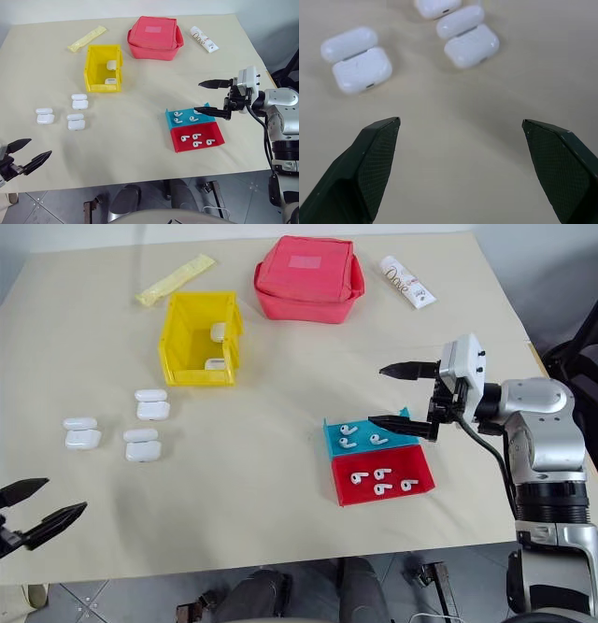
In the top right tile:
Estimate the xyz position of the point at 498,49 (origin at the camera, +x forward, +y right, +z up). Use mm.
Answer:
(187, 52, 64)

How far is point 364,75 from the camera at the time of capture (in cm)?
17.1

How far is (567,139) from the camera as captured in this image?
6.8 cm

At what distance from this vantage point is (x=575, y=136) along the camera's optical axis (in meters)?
0.071

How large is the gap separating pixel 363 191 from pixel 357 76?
5.44 inches

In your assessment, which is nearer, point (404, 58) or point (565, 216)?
point (565, 216)

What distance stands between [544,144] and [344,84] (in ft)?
0.557

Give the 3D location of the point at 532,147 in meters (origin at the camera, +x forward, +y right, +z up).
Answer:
(0.092, 0.043, -0.018)

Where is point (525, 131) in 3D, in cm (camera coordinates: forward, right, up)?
(10.0, 4.3, -1.1)

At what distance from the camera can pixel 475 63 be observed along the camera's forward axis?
177mm

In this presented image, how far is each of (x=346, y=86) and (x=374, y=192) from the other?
5.26 inches

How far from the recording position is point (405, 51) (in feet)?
0.612

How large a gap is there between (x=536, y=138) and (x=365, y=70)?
15.7 centimetres

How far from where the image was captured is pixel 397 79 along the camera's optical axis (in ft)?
0.574

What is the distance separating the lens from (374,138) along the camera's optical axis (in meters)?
0.069

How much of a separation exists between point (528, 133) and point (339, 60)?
182 millimetres

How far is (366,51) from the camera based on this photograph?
0.603 ft

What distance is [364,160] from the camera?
62mm

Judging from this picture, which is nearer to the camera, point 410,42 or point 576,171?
point 576,171

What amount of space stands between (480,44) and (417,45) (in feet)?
0.210

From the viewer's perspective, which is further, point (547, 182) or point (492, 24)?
point (492, 24)
